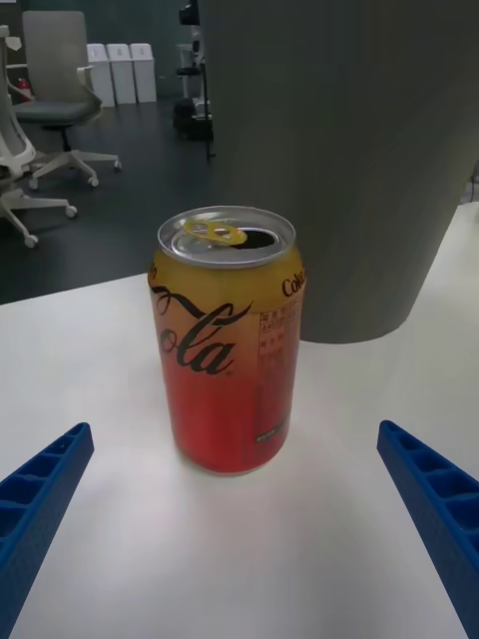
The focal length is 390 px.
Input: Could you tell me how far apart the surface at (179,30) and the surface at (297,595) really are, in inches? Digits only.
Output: 220.4
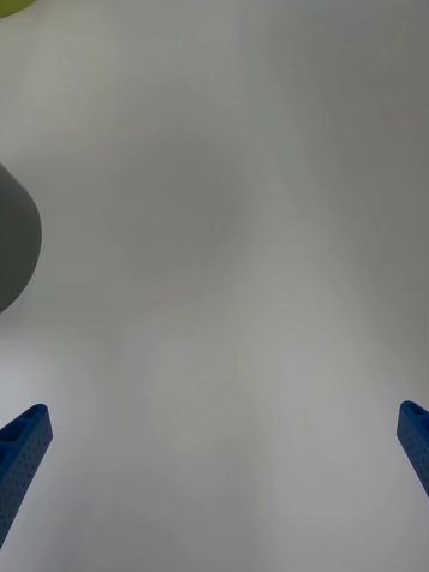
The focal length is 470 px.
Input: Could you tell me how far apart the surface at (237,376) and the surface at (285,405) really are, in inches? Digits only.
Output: 1.7
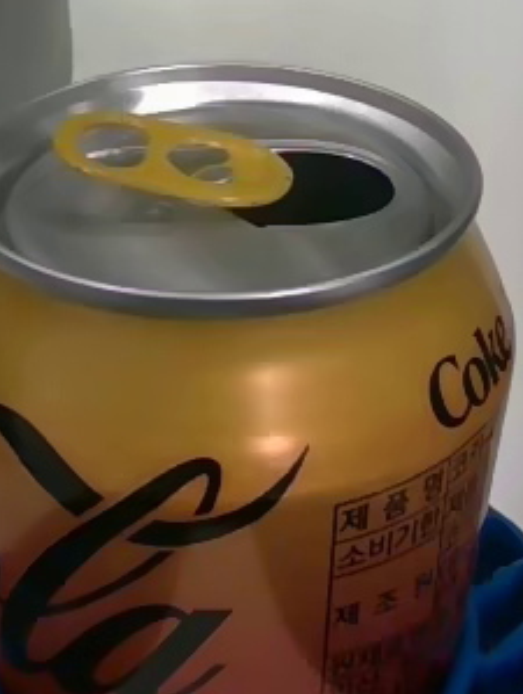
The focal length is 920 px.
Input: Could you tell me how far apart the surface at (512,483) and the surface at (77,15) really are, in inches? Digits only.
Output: 12.0
